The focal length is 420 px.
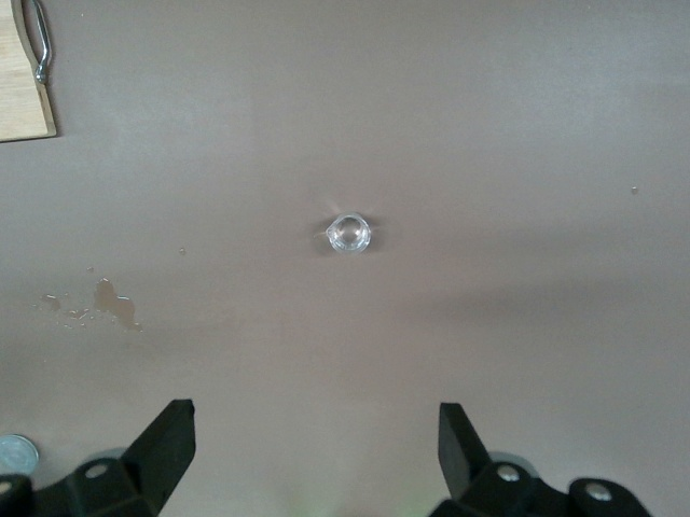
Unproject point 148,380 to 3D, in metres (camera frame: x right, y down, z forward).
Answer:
(-0.290, 0.176, 0.603)

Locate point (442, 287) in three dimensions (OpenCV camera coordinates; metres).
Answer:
(0.128, 0.036, 0.566)

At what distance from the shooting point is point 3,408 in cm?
61.4

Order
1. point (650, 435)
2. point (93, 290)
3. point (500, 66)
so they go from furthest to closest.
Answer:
point (650, 435) > point (93, 290) > point (500, 66)

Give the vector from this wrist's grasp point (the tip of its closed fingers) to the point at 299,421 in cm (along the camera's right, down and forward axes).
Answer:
(-6.1, 18.0, 45.3)

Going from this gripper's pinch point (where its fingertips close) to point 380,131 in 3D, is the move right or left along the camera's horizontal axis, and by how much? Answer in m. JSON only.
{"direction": "right", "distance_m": 0.051}

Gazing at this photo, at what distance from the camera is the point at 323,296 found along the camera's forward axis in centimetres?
57.1

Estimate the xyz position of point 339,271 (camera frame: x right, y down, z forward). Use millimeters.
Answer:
(-12, 16, 562)

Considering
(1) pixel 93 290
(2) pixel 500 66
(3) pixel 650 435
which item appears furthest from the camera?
(3) pixel 650 435

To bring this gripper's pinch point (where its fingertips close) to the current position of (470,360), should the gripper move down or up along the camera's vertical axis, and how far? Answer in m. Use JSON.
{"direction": "down", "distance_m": 0.083}

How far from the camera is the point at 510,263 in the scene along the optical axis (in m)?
0.56

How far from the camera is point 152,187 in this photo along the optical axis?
0.54m

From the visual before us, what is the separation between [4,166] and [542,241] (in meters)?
0.71

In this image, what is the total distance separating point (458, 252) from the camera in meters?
0.56

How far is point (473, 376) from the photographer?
59.8 cm

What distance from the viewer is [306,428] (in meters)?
0.62

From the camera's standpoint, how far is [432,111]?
51.3cm

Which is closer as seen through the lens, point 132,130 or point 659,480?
point 132,130

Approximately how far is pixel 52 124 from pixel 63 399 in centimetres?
39.1

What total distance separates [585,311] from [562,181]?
0.609ft

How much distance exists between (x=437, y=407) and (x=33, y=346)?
588 millimetres

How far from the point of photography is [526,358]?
59.0 cm

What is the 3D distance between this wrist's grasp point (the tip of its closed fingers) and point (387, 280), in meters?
0.41

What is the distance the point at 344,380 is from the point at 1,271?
0.49 meters

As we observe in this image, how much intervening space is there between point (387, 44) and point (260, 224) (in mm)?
271

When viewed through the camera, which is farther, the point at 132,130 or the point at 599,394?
the point at 599,394

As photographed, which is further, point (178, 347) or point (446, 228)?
point (178, 347)
